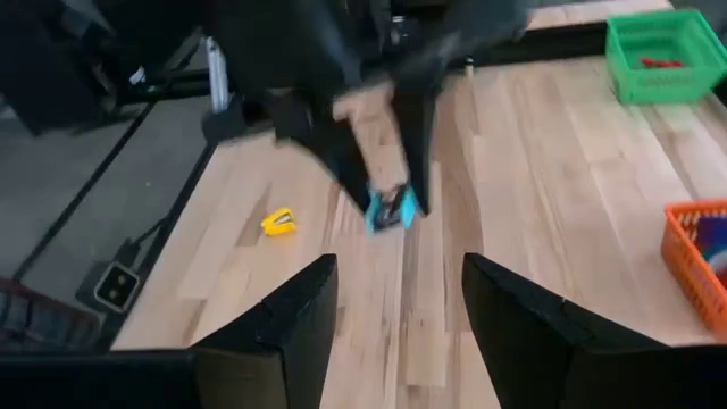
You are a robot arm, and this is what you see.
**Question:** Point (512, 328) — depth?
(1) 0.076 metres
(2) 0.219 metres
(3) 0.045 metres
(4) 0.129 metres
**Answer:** 1

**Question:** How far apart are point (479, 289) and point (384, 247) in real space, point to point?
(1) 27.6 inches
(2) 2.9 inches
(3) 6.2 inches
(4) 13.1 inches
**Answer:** 4

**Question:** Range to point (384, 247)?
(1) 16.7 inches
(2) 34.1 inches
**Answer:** 1

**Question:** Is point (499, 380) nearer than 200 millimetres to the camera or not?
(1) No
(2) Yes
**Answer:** 2

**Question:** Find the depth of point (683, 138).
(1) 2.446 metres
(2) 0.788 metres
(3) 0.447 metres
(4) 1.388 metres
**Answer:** 3

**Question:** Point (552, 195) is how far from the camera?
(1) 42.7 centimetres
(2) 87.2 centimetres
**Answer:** 1

